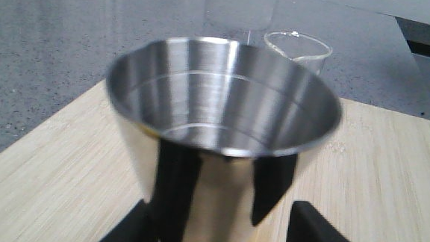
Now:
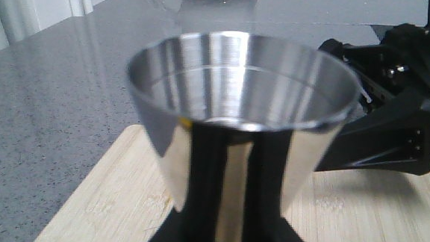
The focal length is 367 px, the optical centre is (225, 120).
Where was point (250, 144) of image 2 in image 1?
moved
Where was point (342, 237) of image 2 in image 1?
[339, 173]
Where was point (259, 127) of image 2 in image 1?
moved
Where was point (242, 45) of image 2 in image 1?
moved
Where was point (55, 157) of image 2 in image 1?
[72, 62]
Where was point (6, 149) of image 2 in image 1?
[25, 46]
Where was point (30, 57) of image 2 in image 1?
out of view
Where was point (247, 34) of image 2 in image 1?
moved
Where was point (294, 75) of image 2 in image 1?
moved
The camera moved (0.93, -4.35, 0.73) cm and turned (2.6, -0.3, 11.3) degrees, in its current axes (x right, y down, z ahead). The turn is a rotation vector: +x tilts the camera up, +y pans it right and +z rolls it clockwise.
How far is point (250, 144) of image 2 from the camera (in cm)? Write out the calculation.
In image 1: it moved, so can't triangulate
Depth by eye ≈ 5.8 cm
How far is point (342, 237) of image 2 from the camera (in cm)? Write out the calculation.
In image 1: (339, 173)
Lens distortion: small
Corrected for the turn = (339, 173) rotated by (-2.6, 0.3, -11.3) degrees = (352, 166)
Shift in y = 166 − 237 = -71 px
Pixels from centre = 166 − 120 = 46 px
Depth = (focal length × move down − pixels from centre × move ahead) ÷ shift = (367 × (-4.35) − 46 × 0.73) ÷ (-71) = (-1596.45 − 33.58) ÷ (-71) = -1630.03 ÷ (-71) = 23.0 cm
